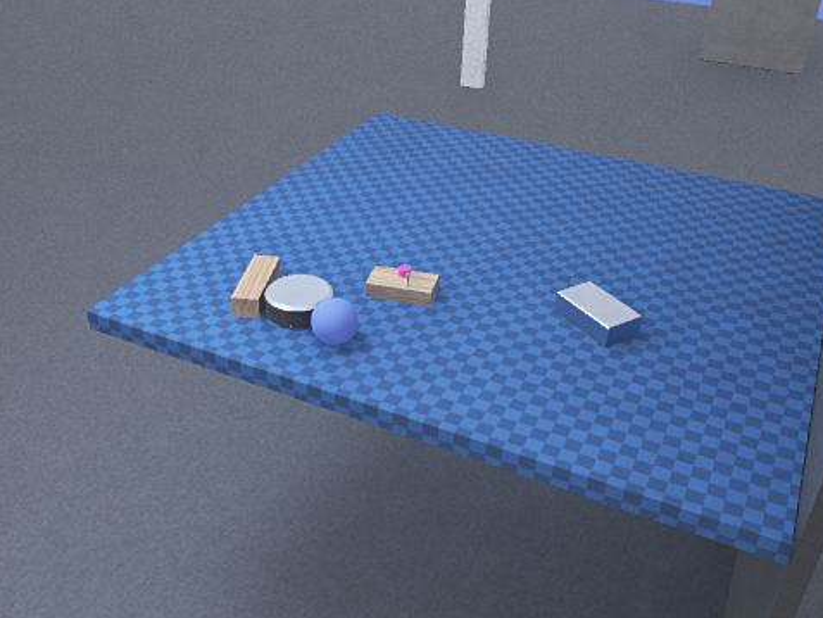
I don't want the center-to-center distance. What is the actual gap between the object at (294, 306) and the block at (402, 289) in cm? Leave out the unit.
5.0
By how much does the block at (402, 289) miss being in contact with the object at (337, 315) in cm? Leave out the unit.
8.1
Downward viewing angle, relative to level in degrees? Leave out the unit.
33
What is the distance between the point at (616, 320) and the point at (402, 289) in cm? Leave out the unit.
27.0
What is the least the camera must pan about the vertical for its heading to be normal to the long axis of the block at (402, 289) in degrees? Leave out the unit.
14
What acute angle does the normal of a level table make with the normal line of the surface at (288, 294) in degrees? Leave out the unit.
0
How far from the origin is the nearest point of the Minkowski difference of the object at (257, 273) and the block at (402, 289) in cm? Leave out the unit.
12.2
